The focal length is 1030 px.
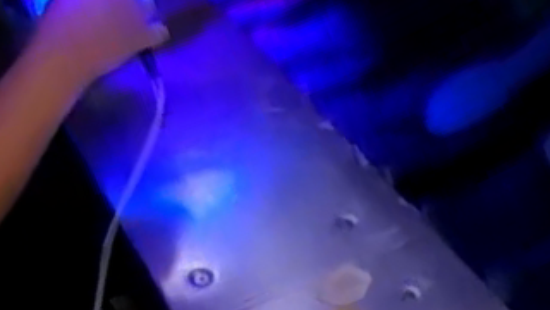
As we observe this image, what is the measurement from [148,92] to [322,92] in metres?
0.271

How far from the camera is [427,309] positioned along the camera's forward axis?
2.714ft

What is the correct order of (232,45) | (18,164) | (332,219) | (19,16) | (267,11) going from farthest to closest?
1. (267,11)
2. (232,45)
3. (19,16)
4. (332,219)
5. (18,164)

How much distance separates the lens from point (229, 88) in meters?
1.132

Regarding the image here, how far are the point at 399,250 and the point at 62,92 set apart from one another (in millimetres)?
323

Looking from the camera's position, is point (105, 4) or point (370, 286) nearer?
point (370, 286)

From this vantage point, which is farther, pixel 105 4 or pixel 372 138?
pixel 372 138

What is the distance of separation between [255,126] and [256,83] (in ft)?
0.189

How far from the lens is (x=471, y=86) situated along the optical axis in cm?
114.7

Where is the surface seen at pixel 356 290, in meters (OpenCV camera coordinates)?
(0.068, 0.112, 0.851)

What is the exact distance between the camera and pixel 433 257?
2.946ft

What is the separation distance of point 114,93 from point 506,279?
1.565 feet

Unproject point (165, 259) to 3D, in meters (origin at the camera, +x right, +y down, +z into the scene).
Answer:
(-0.099, 0.095, 0.936)

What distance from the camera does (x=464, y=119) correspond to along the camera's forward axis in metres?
1.136

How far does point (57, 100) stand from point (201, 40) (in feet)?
1.211

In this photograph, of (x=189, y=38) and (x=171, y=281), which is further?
(x=189, y=38)

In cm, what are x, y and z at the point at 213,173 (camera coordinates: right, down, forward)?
(-6.5, 1.9, 109.9)

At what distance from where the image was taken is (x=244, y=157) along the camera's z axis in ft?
3.611

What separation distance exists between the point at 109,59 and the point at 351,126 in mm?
335

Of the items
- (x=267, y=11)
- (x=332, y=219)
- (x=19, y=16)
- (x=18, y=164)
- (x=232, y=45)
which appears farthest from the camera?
(x=267, y=11)

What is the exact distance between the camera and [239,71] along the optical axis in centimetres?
116.1

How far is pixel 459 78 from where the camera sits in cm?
115.9

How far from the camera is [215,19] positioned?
1.292 m
